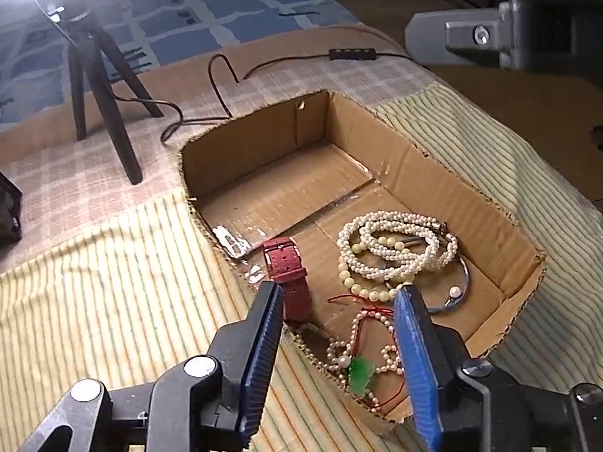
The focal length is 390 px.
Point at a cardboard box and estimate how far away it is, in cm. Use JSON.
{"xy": [301, 166], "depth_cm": 37.0}
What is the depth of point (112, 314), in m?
0.257
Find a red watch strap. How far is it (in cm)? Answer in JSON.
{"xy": [284, 265], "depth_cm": 23.5}
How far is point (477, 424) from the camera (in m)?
0.067
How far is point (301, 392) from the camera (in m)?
0.235
